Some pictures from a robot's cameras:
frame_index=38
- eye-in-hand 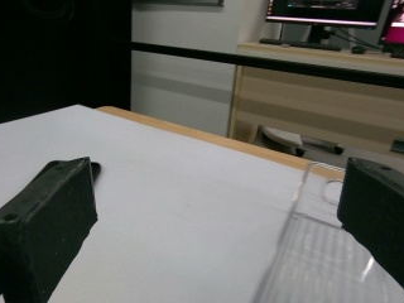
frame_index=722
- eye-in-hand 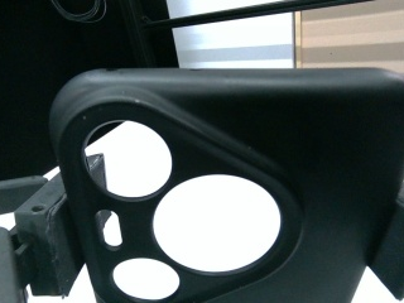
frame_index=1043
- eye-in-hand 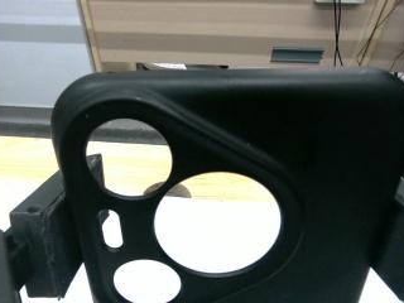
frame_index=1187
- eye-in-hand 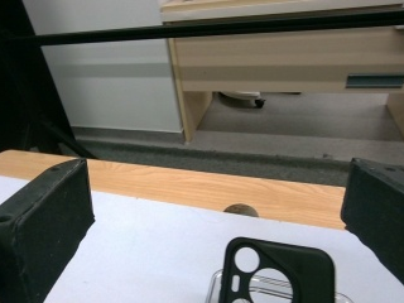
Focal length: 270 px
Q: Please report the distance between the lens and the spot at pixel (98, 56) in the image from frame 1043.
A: From where the picture was taken, the spot at pixel (98, 56) in the image from frame 1043 is about 1.24 meters away.
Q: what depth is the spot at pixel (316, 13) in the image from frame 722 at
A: Along the camera's viewing axis, the spot at pixel (316, 13) in the image from frame 722 is 1.26 meters out.
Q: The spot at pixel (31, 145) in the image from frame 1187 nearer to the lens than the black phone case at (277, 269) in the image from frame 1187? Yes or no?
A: No
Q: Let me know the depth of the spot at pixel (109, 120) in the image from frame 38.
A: The spot at pixel (109, 120) in the image from frame 38 has a depth from the camera of 0.60 meters.
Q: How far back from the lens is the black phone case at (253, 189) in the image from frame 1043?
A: Seen from the camera, the black phone case at (253, 189) in the image from frame 1043 lies at a depth of 0.26 meters.
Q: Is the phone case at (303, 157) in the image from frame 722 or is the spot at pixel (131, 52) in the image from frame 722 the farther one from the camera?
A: Between the phone case at (303, 157) in the image from frame 722 and the spot at pixel (131, 52) in the image from frame 722, the object deeper in the scene is the spot at pixel (131, 52) in the image from frame 722.
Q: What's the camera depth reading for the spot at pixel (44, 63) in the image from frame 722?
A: The spot at pixel (44, 63) in the image from frame 722 sits 1.20 meters from the camera.
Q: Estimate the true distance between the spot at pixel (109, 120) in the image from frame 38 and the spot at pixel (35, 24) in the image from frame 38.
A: Going straight from the spot at pixel (109, 120) in the image from frame 38 to the spot at pixel (35, 24) in the image from frame 38 covers 1.08 meters.
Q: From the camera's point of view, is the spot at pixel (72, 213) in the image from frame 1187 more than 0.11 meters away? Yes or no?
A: No
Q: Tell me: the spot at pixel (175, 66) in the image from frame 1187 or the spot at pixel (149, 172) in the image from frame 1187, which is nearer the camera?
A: Checking the spot at pixel (175, 66) in the image from frame 1187 against the spot at pixel (149, 172) in the image from frame 1187, the one with less depth is the spot at pixel (149, 172) in the image from frame 1187.
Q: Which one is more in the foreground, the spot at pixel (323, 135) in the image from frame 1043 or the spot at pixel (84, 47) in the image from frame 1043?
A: Comparing the spot at pixel (323, 135) in the image from frame 1043 and the spot at pixel (84, 47) in the image from frame 1043, the smaller distance from the camera belongs to the spot at pixel (323, 135) in the image from frame 1043.
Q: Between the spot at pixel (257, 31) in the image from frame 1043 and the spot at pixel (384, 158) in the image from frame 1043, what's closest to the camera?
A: Comparing how far the spot at pixel (257, 31) in the image from frame 1043 and the spot at pixel (384, 158) in the image from frame 1043 are from the camera, the nearer is the spot at pixel (384, 158) in the image from frame 1043.
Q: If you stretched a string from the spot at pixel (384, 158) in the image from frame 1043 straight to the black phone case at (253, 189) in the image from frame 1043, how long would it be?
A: The segment joining the spot at pixel (384, 158) in the image from frame 1043 and the black phone case at (253, 189) in the image from frame 1043 has a length of 0.20 meters.
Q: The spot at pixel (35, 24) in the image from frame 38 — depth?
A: From the lens, the spot at pixel (35, 24) in the image from frame 38 is about 1.30 meters away.
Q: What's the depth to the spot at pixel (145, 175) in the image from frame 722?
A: The z-distance from the camera to the spot at pixel (145, 175) in the image from frame 722 is 0.39 meters.
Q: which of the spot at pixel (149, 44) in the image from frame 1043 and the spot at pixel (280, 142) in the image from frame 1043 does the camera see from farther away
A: Given the spot at pixel (149, 44) in the image from frame 1043 and the spot at pixel (280, 142) in the image from frame 1043, the farther one from the lens is the spot at pixel (149, 44) in the image from frame 1043.
